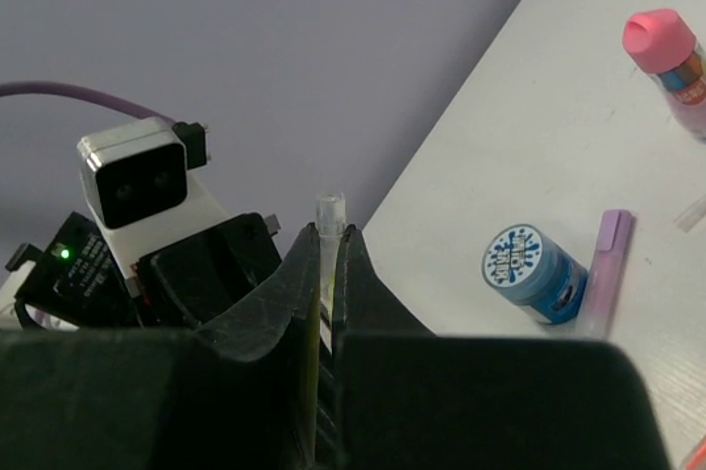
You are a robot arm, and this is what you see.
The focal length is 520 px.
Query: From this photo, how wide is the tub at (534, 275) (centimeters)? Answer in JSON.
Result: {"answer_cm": 6}
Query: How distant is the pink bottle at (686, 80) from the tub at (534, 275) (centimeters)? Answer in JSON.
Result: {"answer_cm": 19}
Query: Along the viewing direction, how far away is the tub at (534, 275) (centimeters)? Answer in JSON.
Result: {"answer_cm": 41}
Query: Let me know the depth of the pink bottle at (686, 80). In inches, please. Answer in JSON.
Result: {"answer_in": 16}
